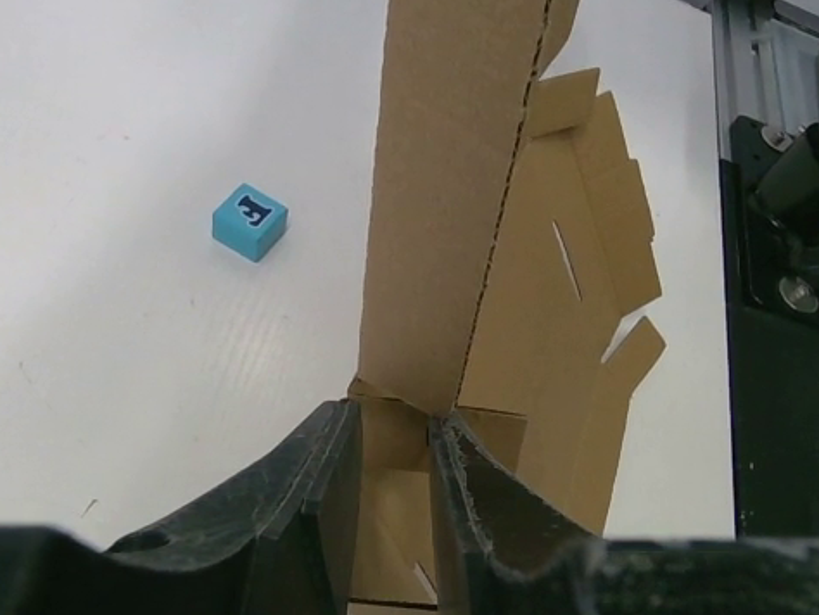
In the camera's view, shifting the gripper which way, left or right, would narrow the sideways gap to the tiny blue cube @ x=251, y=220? Left
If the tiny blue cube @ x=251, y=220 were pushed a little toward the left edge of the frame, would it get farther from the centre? Yes
